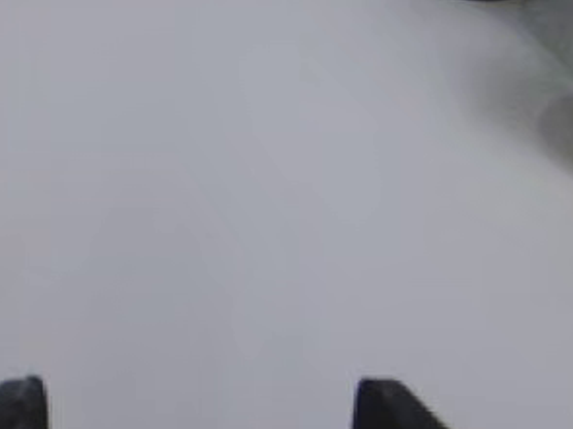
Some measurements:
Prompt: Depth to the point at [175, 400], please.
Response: 39.1 cm

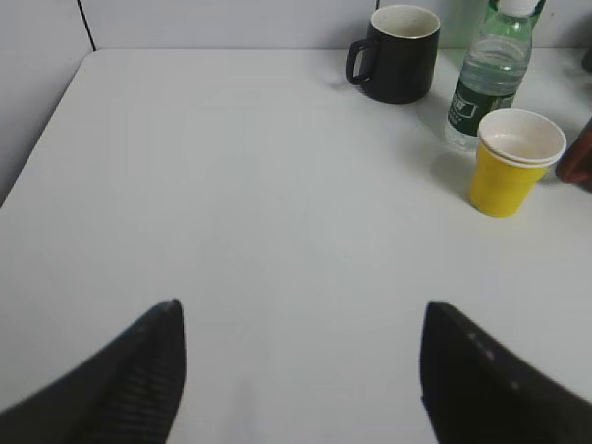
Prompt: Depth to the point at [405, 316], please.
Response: 39.1 cm

